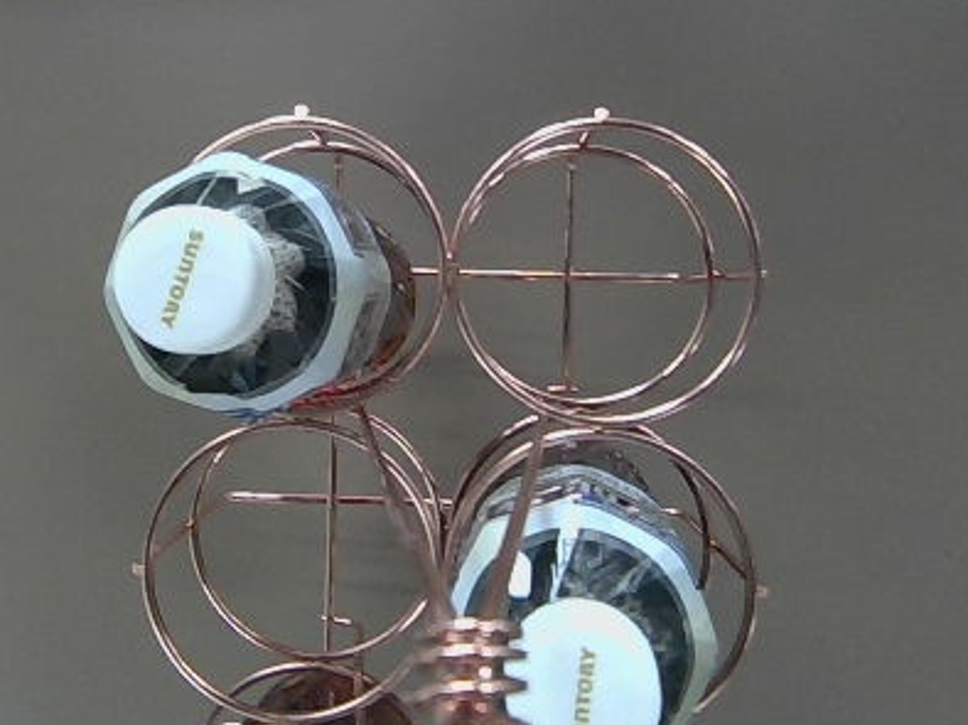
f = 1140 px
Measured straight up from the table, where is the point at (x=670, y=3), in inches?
0.0 inches

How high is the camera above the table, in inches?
19.3 inches

